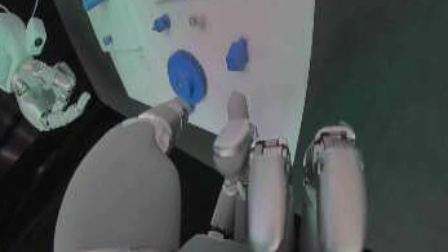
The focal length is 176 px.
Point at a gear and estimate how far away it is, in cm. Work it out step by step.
Position in the image: (186, 75)
Opposite edges: (169, 60), (204, 95)
Apparent size = sqrt((204 - 169)^2 + (95 - 60)^2) = 49 px
Actual size ≈ 5.8 cm
Depth = focal length * actual size / apparent size = 176 * 5.8 / 49 = 20.8 cm
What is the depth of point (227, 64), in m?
0.151
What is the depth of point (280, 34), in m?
0.128
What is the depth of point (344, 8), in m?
0.086
